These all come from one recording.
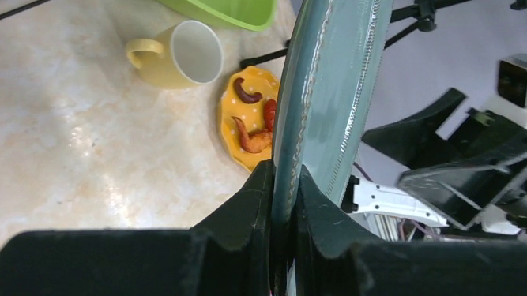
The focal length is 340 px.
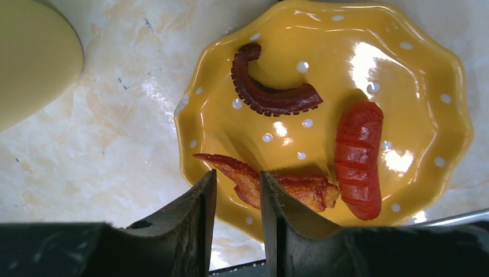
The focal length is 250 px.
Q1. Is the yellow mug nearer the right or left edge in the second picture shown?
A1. left

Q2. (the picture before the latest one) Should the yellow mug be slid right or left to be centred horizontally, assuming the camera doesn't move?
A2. right

